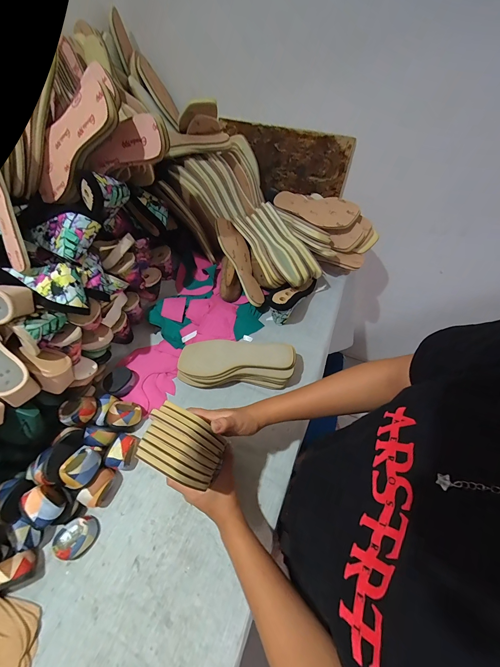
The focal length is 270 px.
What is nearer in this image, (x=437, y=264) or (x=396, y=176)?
(x=396, y=176)

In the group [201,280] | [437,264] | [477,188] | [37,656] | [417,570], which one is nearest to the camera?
[417,570]

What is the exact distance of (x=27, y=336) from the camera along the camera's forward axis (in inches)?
16.70

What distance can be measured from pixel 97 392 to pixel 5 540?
10.51 inches

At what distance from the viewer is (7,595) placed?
42.9 centimetres

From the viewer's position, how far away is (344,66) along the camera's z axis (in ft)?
1.201

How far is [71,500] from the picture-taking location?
47.4cm

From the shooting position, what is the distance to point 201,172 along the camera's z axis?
66.2 cm

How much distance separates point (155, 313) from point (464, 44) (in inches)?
25.03

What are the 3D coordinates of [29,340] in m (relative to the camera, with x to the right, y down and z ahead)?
(-0.345, 0.011, 0.426)

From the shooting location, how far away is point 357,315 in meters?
1.188

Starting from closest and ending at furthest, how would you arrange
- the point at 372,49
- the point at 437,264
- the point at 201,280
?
the point at 372,49 → the point at 201,280 → the point at 437,264

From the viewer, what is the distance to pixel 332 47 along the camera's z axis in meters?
0.347

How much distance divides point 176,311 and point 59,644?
1.954 ft

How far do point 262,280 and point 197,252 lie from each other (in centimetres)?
22.3

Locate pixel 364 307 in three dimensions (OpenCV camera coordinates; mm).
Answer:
(481, -109, 1143)

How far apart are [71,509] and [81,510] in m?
0.019

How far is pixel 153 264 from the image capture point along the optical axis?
2.321 feet

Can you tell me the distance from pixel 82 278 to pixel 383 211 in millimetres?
732

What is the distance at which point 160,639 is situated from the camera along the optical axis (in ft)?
1.317

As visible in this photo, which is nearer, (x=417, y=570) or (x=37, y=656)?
(x=417, y=570)

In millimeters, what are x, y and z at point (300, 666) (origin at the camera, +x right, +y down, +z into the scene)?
(49, 326, 266)

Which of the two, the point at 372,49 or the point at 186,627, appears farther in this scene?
the point at 186,627
